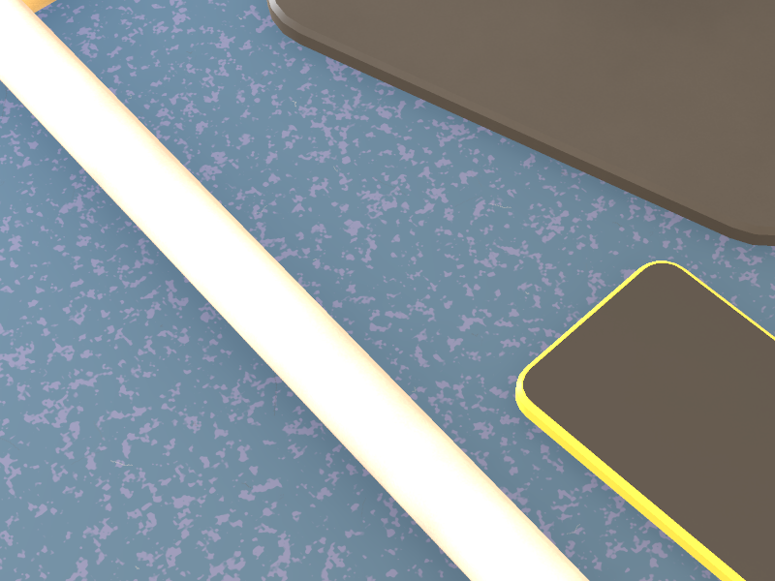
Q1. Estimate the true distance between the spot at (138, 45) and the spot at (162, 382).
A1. about 14.3 centimetres

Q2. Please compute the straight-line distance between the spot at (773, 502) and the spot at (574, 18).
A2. about 20.0 centimetres

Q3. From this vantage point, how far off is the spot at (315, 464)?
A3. about 60.5 centimetres

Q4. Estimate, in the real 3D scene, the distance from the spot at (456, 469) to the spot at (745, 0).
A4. about 22.8 centimetres

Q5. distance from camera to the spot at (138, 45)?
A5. about 70.2 centimetres

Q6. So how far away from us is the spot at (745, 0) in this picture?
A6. about 70.0 centimetres

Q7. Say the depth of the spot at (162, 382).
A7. about 62.2 centimetres

